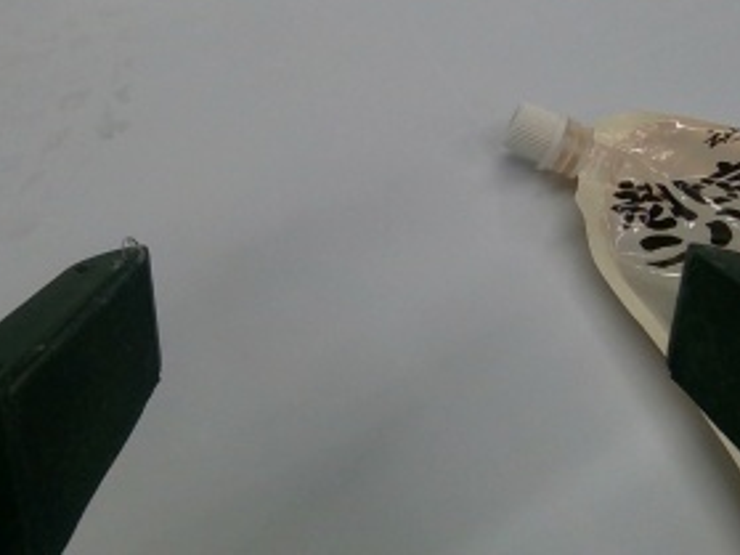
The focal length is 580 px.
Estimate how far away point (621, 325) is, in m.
0.168
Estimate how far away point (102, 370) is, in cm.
7.7
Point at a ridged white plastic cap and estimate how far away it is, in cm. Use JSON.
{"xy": [539, 126], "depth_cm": 19.4}
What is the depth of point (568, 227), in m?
0.192
